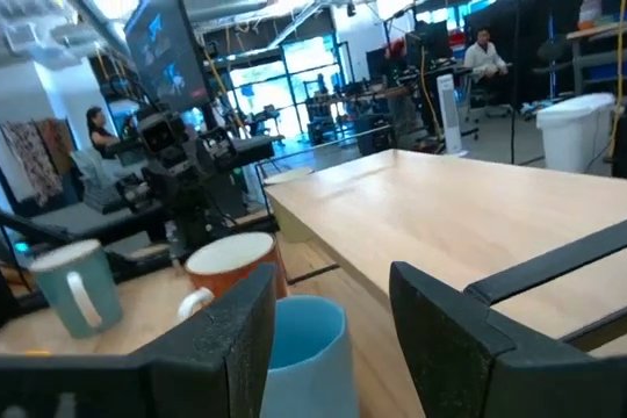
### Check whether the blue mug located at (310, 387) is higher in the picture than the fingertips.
No.

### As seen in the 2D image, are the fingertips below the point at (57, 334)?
No.

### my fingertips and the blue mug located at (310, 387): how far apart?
Estimated at 16.7 centimetres.

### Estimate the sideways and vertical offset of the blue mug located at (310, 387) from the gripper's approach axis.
It's 0.4 centimetres to the left and 13.7 centimetres down in the gripper's frame.

